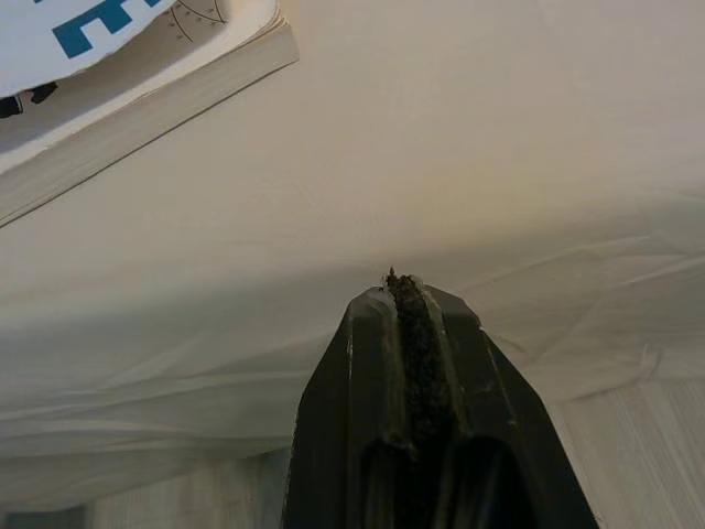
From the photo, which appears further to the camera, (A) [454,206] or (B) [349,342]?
(A) [454,206]

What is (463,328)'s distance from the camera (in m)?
0.076

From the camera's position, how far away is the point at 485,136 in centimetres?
13.6

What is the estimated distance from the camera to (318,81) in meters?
0.148

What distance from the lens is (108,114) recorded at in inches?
5.68

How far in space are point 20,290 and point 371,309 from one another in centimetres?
11.6

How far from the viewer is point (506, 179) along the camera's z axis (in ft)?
0.433

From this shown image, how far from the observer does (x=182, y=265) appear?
133 mm

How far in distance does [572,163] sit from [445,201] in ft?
0.129

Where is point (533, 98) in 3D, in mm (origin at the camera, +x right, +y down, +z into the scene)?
(57, -50, 138)

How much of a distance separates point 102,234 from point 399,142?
0.309ft

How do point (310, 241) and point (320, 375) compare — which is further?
point (310, 241)

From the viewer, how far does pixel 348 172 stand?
0.444ft

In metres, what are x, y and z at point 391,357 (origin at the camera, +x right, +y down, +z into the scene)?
(0.006, 0.015, 0.070)

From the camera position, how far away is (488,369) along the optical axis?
0.068 m

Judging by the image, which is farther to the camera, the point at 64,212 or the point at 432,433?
the point at 64,212

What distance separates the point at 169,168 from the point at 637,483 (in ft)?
1.881

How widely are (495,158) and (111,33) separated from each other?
12.2cm

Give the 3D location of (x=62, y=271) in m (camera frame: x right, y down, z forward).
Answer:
(-0.087, 0.004, 0.135)

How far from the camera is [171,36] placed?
146mm

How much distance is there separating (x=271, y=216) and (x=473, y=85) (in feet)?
0.249
